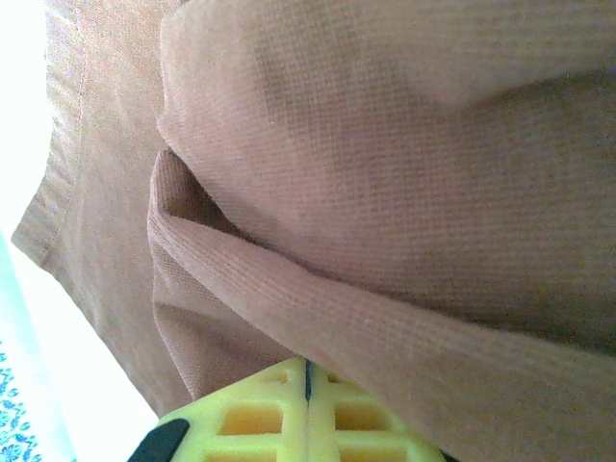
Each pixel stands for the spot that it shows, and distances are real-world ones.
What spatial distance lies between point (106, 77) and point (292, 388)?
0.664ft

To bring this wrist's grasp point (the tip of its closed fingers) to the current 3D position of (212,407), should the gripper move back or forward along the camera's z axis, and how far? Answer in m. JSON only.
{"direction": "back", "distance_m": 0.026}

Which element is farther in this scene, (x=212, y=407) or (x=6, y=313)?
(x=6, y=313)

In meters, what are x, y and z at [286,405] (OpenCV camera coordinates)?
(-0.004, 0.031, 0.069)

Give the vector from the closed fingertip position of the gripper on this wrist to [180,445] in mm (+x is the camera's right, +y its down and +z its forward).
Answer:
(-20, -3, -36)

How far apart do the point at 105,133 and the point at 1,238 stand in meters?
0.430

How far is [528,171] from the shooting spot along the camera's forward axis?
6.3cm

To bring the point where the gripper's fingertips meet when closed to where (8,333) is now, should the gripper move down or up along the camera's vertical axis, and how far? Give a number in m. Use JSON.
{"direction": "down", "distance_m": 0.114}

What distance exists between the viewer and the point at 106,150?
0.222 metres

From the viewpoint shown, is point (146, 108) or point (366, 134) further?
point (146, 108)

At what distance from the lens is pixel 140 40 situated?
0.174 m

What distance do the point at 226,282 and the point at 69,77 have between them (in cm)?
22.4

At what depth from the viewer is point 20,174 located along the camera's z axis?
373 mm

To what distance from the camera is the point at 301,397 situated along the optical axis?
7.1 cm

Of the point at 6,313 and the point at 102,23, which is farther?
the point at 6,313

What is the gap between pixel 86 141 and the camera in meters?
0.237

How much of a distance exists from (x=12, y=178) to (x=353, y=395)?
0.472 metres

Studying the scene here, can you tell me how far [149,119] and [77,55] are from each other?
80mm

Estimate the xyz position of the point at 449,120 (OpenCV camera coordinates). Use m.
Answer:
(0.025, -0.020, 0.066)

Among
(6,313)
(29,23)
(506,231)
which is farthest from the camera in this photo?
(6,313)

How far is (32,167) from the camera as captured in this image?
1.107ft

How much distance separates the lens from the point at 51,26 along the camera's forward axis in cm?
23.1

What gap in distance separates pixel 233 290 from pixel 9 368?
67.5 centimetres

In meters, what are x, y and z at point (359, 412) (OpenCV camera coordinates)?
(0.010, 0.034, 0.072)

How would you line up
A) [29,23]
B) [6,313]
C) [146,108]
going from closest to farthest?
[146,108] → [29,23] → [6,313]

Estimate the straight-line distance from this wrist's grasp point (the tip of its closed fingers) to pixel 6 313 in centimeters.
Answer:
66.2

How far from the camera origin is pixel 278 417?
70 mm
